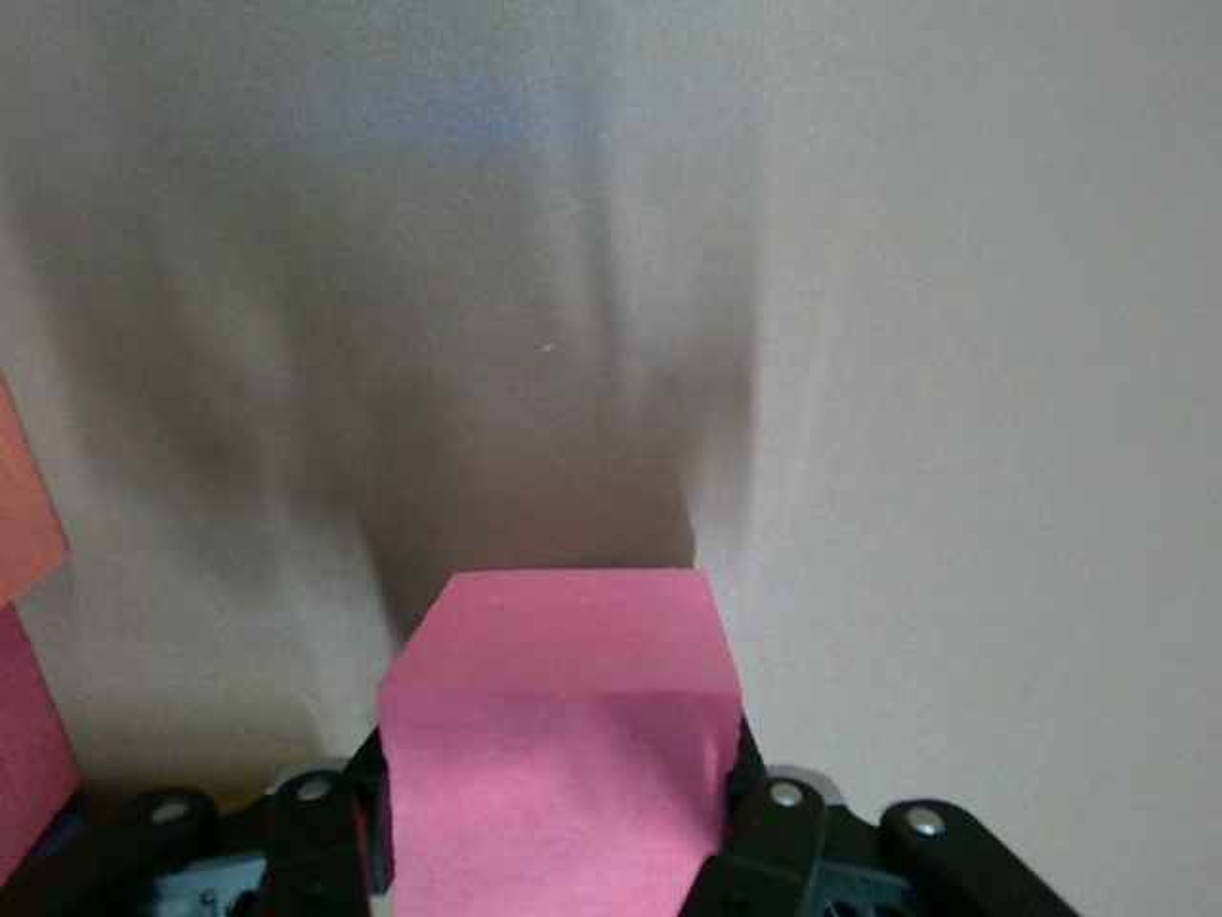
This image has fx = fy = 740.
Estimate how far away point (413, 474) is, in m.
0.163
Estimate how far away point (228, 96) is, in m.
0.135
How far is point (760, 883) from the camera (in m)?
0.087
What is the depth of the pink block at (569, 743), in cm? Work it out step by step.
Physical size ≈ 5.5 cm
Endpoints: (384, 743), (736, 743)
Size in pixels = 736 - 384 = 352 px
Depth = focal length · physical size / size in pixels = 740 · 5.5 / 352 = 11.6 cm
